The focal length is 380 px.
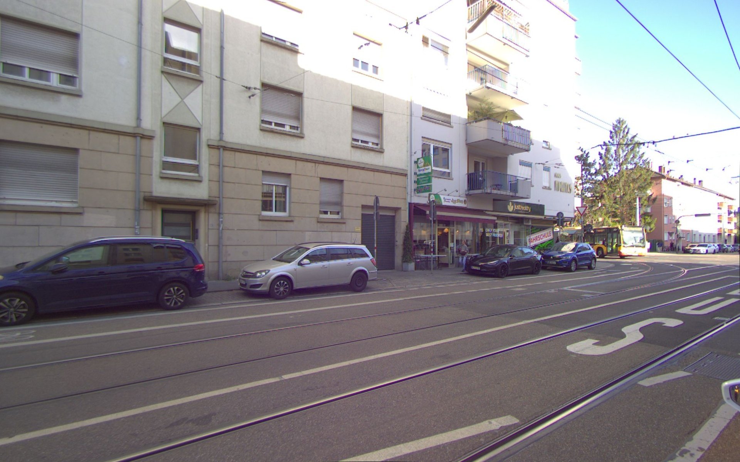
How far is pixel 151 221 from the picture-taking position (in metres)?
12.1

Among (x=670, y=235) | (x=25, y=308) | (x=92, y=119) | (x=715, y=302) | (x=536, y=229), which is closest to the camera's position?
(x=25, y=308)

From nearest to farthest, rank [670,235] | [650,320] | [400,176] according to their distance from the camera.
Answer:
[650,320] < [400,176] < [670,235]

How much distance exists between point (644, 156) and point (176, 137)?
6312 cm

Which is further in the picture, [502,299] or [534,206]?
[534,206]

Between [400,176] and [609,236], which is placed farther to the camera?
[609,236]

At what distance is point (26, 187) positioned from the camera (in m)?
10.4

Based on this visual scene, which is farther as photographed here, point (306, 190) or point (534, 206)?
point (534, 206)

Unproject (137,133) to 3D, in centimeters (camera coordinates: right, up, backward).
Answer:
(-733, 301, -1184)

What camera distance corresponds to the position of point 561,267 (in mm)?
20639

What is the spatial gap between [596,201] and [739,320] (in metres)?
72.2

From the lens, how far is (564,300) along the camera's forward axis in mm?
9182

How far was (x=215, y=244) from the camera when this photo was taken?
1326 centimetres

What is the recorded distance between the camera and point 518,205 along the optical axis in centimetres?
2507

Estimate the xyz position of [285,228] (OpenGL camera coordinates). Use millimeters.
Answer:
(-3430, 187, -14895)

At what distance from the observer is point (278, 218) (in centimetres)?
1470

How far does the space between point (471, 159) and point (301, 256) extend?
16114 mm

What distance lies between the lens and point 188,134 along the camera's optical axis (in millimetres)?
16925

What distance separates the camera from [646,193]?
211 feet

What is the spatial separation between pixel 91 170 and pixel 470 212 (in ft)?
54.3

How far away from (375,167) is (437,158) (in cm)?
936

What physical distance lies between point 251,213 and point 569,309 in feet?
35.5

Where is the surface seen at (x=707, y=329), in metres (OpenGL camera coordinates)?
(5.57, -1.53, -6.31)
